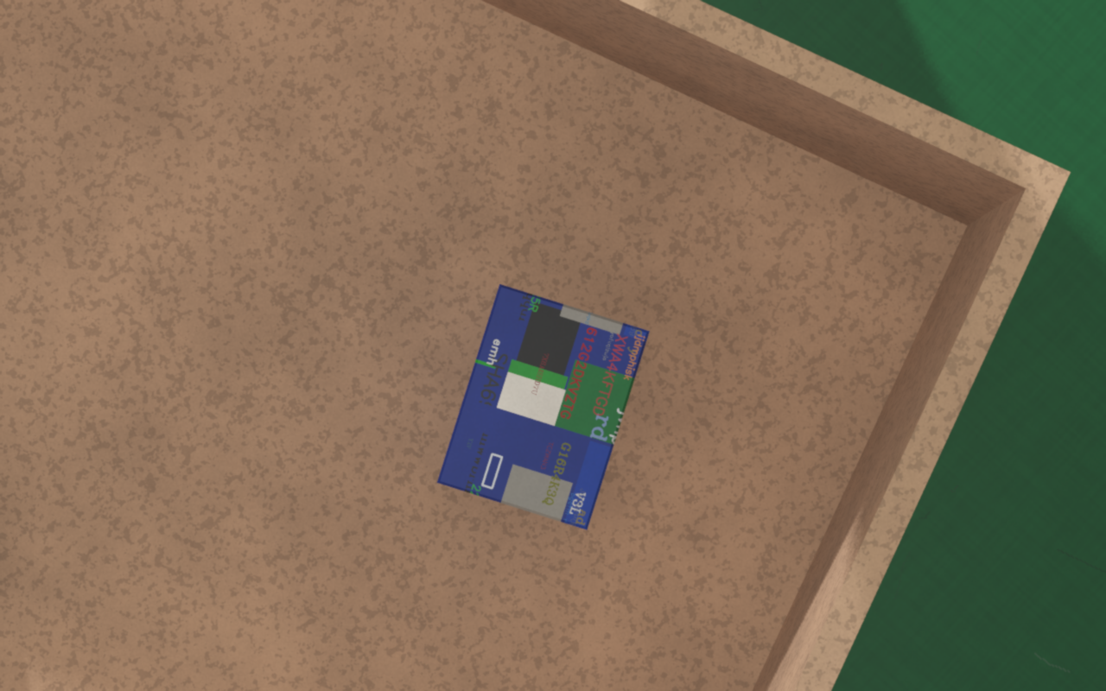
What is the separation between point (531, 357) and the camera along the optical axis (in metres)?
1.30

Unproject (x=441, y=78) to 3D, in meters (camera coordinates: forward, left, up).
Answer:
(1.360, 0.037, 0.088)

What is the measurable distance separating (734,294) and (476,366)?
0.10 meters

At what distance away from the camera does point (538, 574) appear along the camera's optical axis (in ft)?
4.44

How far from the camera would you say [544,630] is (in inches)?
53.28

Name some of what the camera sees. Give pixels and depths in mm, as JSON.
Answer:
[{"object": "box", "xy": [543, 407], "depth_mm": 1303}]

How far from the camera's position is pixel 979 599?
4.451ft

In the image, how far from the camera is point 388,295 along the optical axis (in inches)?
53.43

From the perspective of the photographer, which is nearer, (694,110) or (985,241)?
(985,241)

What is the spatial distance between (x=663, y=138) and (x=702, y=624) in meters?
0.16

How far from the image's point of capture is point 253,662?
53.26 inches

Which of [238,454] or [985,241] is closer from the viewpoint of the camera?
[985,241]

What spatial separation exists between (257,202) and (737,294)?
0.16 m

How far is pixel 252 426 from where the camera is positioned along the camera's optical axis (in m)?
1.35

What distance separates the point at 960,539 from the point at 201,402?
0.828 ft

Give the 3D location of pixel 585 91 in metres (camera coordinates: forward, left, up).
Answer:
(1.359, -0.011, 0.083)

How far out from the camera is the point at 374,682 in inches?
53.25
